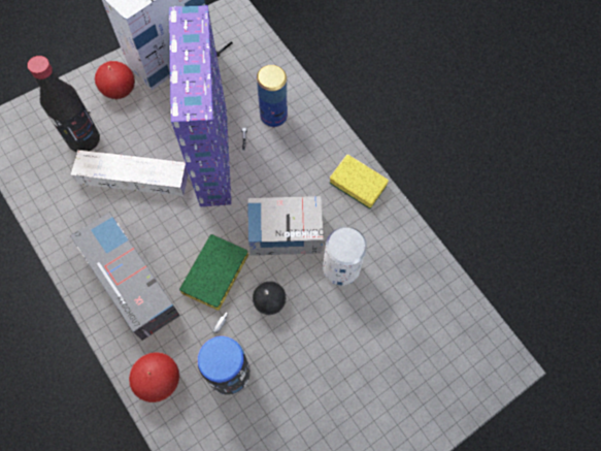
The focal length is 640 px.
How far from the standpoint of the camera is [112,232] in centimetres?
108.9

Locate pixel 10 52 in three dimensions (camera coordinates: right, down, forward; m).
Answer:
(-0.939, -0.565, 2.175)

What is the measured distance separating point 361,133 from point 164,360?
124.5 centimetres

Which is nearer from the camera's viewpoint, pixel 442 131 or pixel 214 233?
pixel 214 233

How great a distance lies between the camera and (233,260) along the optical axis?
111.9 cm

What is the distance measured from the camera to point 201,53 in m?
0.944

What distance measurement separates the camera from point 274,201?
111.0 centimetres

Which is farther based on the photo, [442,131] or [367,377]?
[442,131]

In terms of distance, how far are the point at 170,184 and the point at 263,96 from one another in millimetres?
224

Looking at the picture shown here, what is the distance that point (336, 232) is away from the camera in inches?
40.76

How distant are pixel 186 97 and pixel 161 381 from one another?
0.428m

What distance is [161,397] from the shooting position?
1.015 meters

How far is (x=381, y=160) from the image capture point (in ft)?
6.720

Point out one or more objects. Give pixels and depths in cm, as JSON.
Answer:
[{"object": "box", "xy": [130, 172], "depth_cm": 116.0}, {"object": "jar", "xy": [224, 365], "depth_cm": 94.0}, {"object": "bottle", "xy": [64, 107], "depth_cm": 108.6}, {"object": "can", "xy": [272, 95], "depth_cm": 113.7}]

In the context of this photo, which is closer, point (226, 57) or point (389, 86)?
point (226, 57)

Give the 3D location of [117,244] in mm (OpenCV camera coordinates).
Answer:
(-298, 30, 1082)

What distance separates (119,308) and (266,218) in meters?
0.273

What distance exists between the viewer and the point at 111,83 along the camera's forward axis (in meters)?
1.206
